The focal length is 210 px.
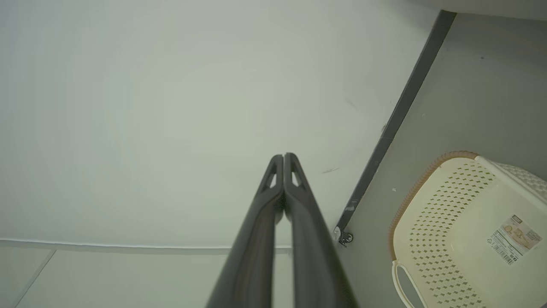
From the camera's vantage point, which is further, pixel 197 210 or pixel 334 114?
pixel 197 210

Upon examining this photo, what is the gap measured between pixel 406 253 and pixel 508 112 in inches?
13.12

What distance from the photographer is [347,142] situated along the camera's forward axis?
2.190 ft

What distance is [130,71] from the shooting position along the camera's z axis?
483 millimetres

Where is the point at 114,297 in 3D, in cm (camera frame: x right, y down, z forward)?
(-56.5, 51.8, 72.4)

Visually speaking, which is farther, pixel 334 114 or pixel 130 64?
pixel 334 114

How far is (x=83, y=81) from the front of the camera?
485 mm

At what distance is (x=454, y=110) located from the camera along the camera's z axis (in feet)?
1.56

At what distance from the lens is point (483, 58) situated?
1.374ft

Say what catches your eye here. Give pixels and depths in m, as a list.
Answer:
- pale wall (128, 107): 0.535 m

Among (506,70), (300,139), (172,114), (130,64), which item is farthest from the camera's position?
(300,139)

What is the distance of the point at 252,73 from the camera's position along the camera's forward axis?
512mm

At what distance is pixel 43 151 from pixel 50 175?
3.89 inches

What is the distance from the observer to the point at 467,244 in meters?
0.42

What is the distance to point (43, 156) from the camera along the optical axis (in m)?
0.60

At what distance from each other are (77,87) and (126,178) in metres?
0.30

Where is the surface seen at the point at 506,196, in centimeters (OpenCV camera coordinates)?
(41.6, 8.0, 36.1)

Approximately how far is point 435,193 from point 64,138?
2.997ft
